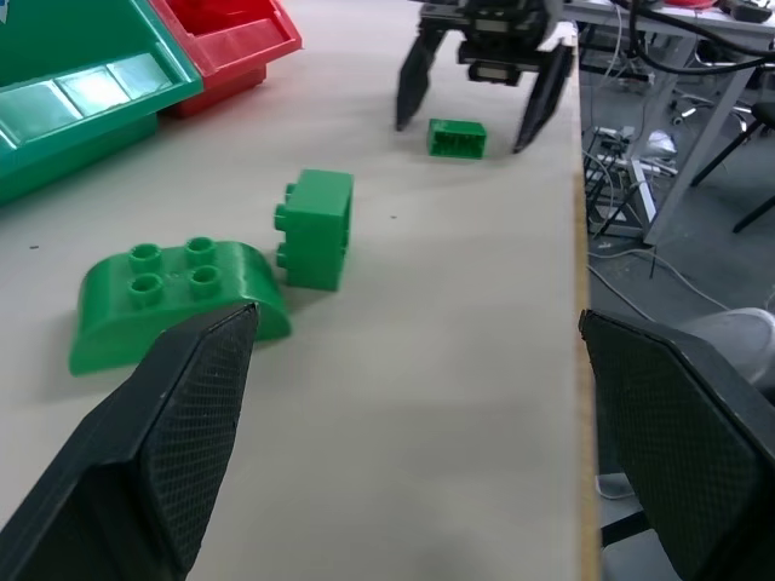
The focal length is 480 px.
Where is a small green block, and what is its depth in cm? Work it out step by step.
Pixel: (451, 138)
Opposite edges: (427, 136), (485, 141)
Span in the image = √((485 − 427)² + (141 − 136)²) = 58 px
Physical span ≈ 3.3 cm
Depth = focal length × physical span / span in the image = 480 × 3.3 / 58 = 27.3 cm
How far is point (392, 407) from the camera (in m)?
0.135
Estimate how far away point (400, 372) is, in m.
0.146
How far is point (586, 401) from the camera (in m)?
0.144
